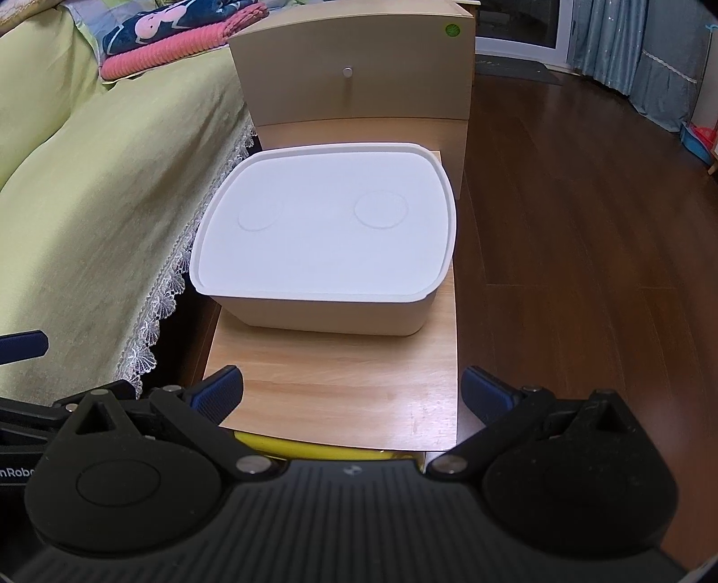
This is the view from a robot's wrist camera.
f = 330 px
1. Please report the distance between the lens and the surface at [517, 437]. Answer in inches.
Estimated at 2.5 inches.
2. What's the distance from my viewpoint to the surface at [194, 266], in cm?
Roughly 33.6 centimetres.
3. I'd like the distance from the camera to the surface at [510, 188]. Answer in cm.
Its depth is about 83.2 centimetres.
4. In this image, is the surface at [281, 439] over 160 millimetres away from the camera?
Yes.
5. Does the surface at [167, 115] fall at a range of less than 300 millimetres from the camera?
No.
